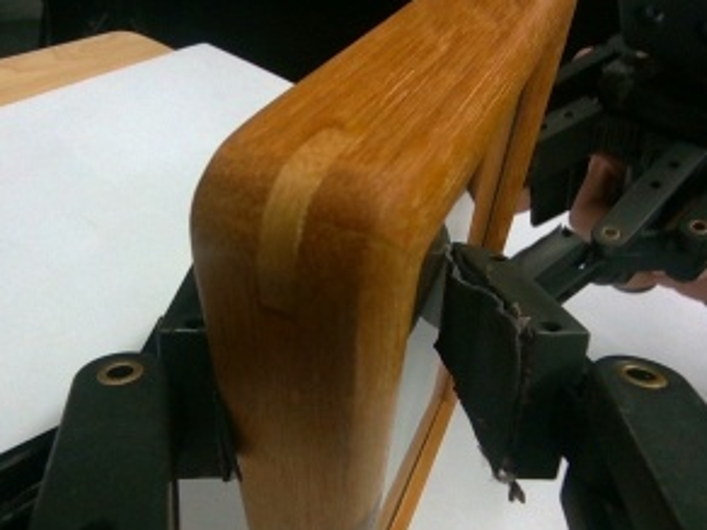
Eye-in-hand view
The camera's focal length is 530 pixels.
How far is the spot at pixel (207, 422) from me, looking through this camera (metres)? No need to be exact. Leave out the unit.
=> 0.08
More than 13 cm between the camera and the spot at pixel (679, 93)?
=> yes
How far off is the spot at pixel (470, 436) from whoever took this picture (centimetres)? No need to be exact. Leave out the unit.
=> 26
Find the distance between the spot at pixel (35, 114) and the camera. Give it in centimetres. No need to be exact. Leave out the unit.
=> 34
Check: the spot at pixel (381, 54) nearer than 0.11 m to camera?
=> yes
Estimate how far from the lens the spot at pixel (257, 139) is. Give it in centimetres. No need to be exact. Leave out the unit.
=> 6
